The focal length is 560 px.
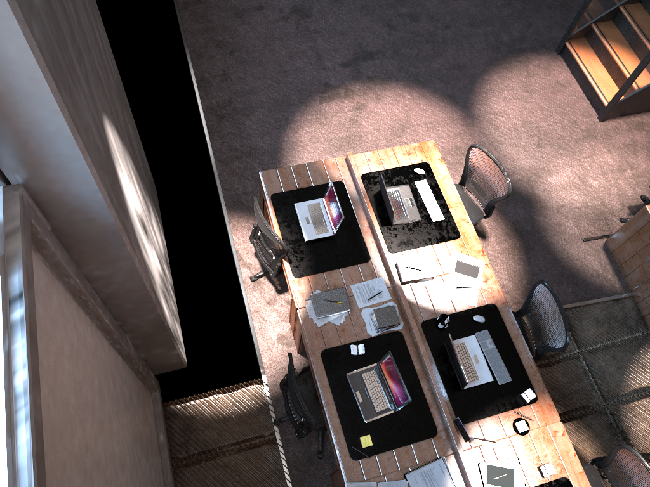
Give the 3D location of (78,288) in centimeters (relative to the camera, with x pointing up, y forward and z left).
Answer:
(-22, 280, 123)

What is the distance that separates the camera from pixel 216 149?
609 cm

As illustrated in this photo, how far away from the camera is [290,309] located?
16.2ft

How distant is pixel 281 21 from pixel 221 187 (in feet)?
8.42

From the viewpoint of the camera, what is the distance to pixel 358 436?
4.12 m

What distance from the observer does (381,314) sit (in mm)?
4481

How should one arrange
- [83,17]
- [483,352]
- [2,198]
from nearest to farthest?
1. [2,198]
2. [83,17]
3. [483,352]

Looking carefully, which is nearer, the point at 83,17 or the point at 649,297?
the point at 83,17

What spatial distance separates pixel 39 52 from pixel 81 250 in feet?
4.05

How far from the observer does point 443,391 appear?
4.34 metres

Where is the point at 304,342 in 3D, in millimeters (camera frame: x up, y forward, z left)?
(-795, 4533, 166)

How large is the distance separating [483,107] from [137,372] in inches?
192

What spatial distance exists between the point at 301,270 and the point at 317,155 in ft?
6.20

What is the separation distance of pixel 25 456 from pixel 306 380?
297 centimetres

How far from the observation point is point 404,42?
279 inches

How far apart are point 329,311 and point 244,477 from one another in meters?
1.55

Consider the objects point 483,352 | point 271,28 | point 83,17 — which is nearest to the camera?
point 83,17

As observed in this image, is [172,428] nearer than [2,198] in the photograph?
No

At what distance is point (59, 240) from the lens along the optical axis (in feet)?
8.58

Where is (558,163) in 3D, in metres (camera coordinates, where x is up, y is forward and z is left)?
(0.91, 6.41, -2.66)

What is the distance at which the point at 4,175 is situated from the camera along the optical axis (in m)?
2.19

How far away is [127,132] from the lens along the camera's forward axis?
12.9 feet

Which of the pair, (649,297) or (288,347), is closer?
(288,347)
